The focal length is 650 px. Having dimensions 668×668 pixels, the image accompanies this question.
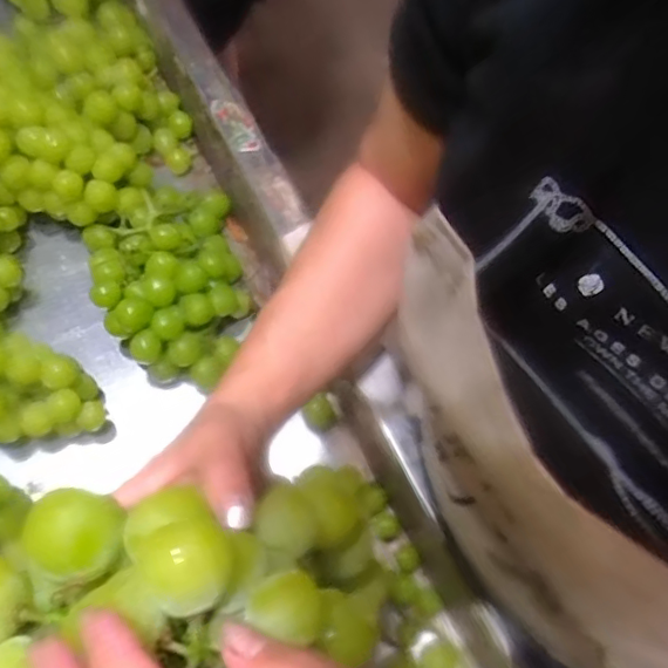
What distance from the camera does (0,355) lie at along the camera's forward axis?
0.487m

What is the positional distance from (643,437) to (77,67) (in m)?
0.642

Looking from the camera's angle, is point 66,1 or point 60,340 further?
point 66,1

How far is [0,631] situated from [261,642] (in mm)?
103

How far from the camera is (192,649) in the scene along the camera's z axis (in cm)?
20.6

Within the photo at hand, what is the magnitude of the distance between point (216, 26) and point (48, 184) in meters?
0.423

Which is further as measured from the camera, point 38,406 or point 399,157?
point 38,406

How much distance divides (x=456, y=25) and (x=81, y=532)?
23.1cm

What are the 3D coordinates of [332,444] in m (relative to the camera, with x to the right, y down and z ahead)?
(-0.001, 0.090, 0.534)

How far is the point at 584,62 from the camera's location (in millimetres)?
213

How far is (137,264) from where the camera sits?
56.2cm

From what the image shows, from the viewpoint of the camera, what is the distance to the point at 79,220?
0.582m

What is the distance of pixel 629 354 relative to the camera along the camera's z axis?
0.703 ft

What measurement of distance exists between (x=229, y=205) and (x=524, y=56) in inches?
16.69

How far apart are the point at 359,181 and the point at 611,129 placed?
8.37 inches

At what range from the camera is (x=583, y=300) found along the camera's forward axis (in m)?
0.217

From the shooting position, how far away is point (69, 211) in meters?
0.574

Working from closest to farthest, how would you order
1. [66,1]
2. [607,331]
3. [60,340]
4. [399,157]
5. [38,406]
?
[607,331]
[399,157]
[38,406]
[60,340]
[66,1]

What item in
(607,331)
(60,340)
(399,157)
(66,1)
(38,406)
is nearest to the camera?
(607,331)

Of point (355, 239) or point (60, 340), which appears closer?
point (355, 239)

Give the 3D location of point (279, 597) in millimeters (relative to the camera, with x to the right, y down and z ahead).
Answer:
(-18, 88, 218)

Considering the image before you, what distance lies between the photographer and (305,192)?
1.969 metres

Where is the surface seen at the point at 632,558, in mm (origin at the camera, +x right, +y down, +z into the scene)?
(83, 63, 183)
